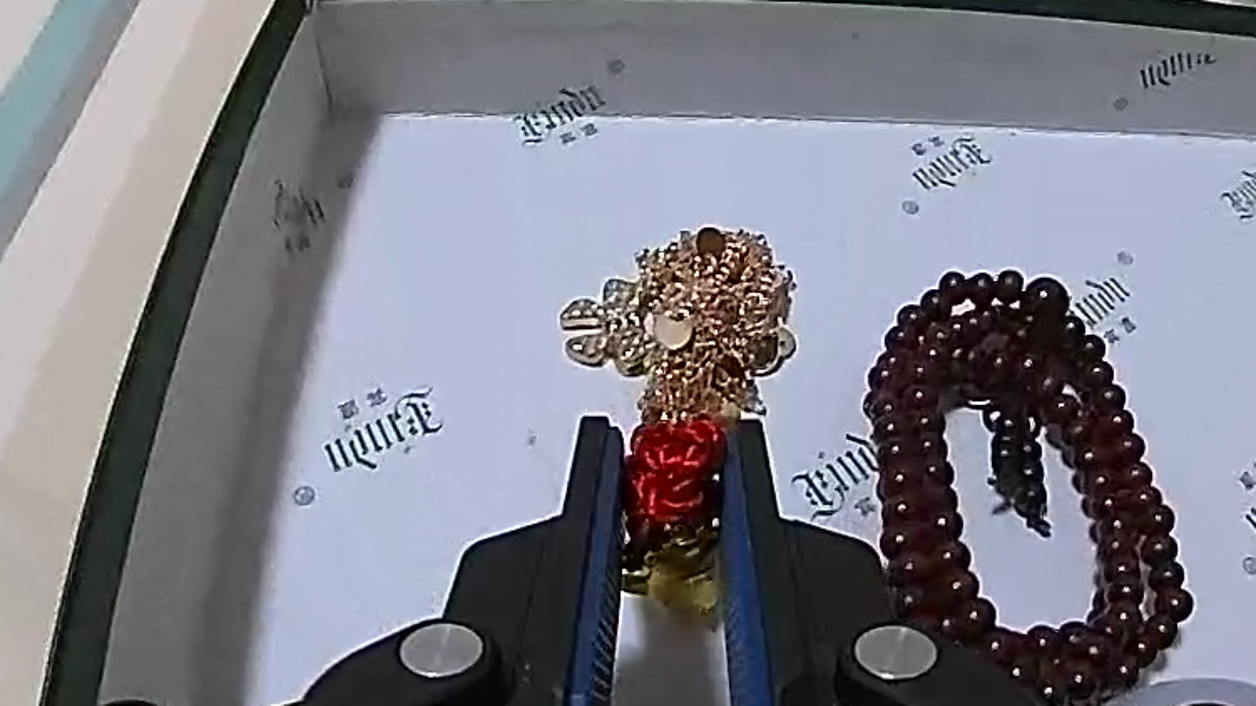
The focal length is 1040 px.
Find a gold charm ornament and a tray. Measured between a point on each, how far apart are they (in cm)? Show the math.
Gold charm ornament: at (694, 323), depth ~ 16.4 cm
Tray: at (444, 151), depth ~ 19.4 cm
Difference in the image plane ~ 5.5 cm
Depth difference = 19.4 - 16.4 = 3.0 cm
Straight-line distance = sqrt(difference in the image plane**2 + depth difference**2) = sqrt(5.5**2 + 3.0**2) = 6.3 cm
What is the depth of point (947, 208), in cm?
19.2
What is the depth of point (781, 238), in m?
0.185
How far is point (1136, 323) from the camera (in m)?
0.176
